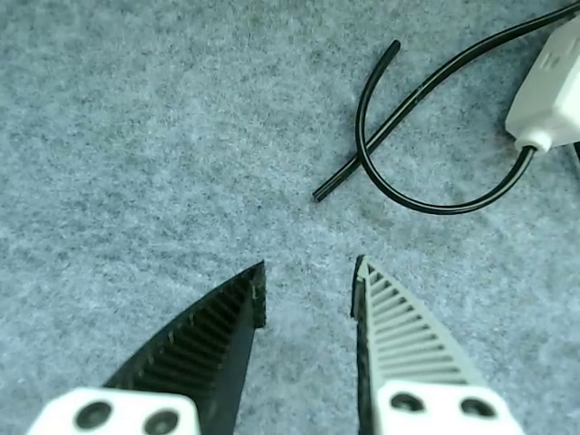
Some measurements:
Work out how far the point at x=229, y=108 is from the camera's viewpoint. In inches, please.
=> 5.9 in
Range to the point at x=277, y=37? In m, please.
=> 0.155 m
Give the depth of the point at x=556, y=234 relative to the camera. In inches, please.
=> 6.4 in
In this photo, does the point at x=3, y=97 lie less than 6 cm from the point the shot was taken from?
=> nope
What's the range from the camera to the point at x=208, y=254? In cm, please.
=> 14.6 cm
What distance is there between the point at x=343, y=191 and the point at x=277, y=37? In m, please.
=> 0.063 m
